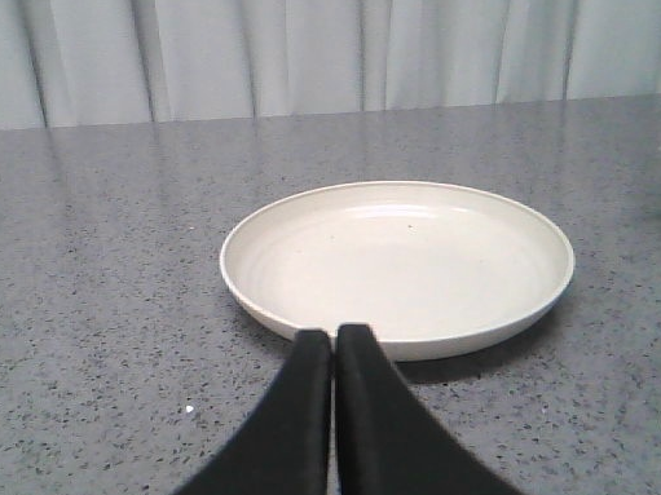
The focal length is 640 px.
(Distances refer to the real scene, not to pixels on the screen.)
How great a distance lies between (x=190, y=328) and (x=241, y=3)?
0.483 m

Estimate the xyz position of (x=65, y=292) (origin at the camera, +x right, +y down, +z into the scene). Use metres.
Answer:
(-0.161, 0.027, 0.395)

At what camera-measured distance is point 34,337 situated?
353mm

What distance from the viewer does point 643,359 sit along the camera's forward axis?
0.310 metres

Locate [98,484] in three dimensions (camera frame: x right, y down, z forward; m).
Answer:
(-0.090, 0.092, 0.258)

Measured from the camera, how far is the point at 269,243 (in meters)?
0.409

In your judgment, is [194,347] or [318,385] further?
[194,347]

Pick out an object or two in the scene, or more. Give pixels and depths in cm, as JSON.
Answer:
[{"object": "white plate", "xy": [397, 263], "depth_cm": 39.6}]

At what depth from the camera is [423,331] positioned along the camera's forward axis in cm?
33.0

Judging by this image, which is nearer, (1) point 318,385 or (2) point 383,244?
(1) point 318,385

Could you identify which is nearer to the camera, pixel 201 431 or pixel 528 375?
pixel 201 431

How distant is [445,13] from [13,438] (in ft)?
2.055

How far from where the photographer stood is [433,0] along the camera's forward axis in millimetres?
709

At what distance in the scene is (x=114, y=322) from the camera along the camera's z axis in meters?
0.361

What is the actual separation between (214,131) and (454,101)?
0.955 feet

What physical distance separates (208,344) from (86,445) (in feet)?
0.261

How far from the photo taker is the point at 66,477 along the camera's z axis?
262 mm

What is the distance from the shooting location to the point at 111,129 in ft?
2.393
